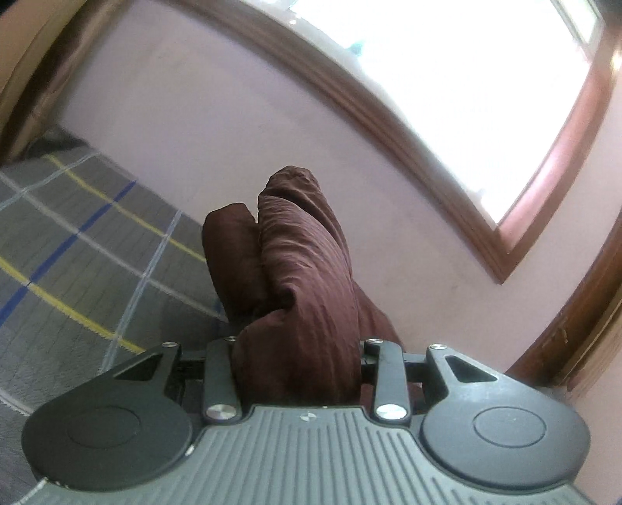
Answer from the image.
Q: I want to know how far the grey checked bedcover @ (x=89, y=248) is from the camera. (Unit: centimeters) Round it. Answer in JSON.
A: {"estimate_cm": 26}
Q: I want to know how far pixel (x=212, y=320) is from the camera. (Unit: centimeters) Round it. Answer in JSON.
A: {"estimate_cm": 33}
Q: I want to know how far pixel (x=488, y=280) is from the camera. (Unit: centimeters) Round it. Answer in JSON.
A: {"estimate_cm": 71}
